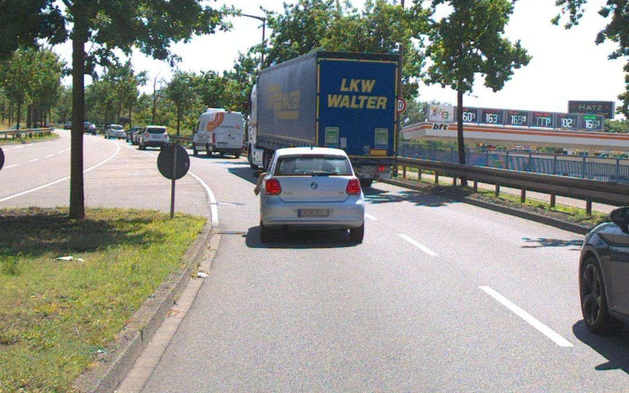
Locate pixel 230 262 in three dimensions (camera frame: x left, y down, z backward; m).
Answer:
(1.10, 0.82, -12.39)

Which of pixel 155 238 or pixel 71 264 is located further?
pixel 155 238

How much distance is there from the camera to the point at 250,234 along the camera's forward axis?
53.0 feet

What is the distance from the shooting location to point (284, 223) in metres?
14.2

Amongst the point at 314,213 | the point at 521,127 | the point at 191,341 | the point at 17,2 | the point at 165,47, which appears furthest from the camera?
the point at 521,127

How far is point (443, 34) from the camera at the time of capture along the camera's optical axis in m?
27.6

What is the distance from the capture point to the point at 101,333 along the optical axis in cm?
686

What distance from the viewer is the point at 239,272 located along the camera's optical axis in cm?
1144

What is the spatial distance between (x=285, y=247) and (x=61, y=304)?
6.39 metres

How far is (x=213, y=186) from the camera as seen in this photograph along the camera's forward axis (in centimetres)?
2950

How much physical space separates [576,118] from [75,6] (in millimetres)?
49865

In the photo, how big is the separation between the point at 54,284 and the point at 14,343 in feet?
9.42

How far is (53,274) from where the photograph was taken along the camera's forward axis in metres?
10.3

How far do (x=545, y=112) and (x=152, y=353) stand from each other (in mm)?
56558

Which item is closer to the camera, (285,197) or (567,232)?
(285,197)

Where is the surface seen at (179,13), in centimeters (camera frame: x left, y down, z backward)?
(217, -280, -1506)

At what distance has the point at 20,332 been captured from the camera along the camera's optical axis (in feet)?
22.6

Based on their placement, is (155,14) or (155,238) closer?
(155,238)

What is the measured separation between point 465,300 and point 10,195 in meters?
18.0

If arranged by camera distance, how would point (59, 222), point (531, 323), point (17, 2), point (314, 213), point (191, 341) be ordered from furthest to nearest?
point (59, 222)
point (314, 213)
point (17, 2)
point (531, 323)
point (191, 341)

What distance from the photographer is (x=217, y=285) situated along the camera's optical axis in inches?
408

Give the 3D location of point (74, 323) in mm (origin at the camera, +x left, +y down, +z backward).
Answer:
(1790, 896, -7204)

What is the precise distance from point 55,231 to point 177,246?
3.12 m
